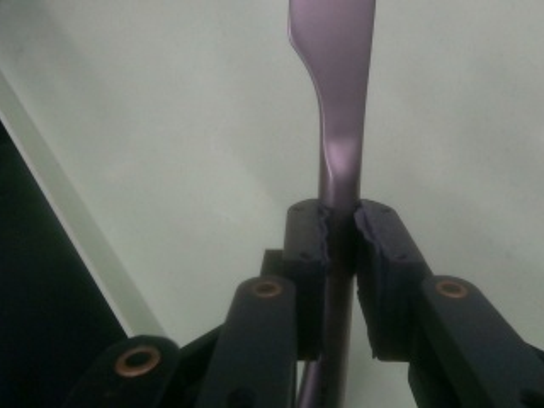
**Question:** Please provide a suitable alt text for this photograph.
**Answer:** A dark two-fingered gripper holds a metallic knife above a pale surface.

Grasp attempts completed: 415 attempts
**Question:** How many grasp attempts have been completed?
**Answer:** A total of 415 attempts have been completed.

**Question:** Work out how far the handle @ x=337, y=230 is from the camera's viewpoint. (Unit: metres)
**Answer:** about 0.083 m

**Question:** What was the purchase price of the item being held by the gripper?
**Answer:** The purchase price cannot be determined from the photograph.

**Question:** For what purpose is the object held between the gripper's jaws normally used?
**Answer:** It is a table knife, which is normally used for cutting or spreading food.

